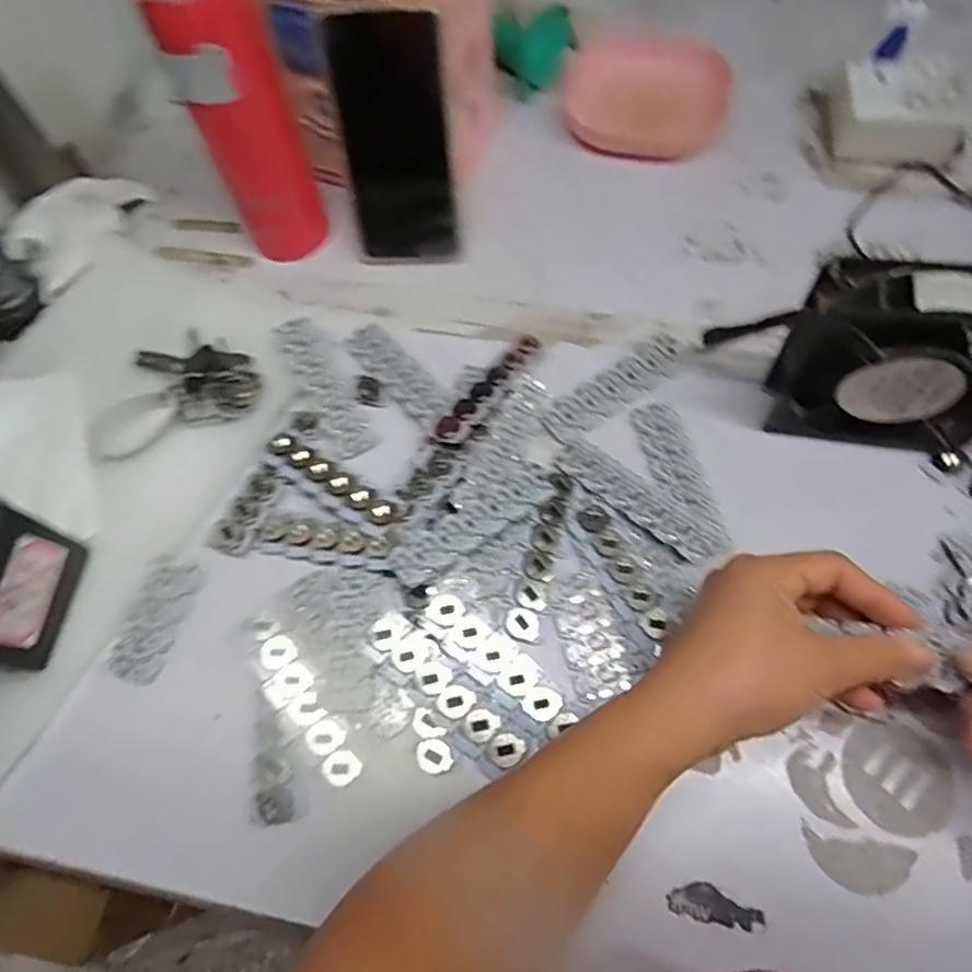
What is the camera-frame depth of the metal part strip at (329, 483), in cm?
40.8
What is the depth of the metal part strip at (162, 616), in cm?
38.1
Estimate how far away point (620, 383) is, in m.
0.438
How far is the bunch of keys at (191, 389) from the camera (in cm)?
43.6
